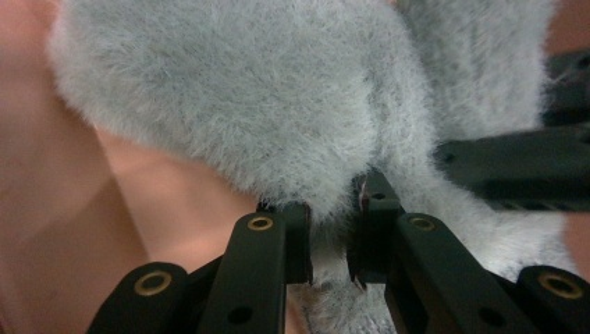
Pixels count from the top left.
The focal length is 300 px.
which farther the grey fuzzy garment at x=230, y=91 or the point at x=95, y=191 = point at x=95, y=191
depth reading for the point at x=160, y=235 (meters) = 0.133
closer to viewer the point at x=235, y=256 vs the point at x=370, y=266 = point at x=235, y=256
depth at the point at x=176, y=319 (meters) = 0.052
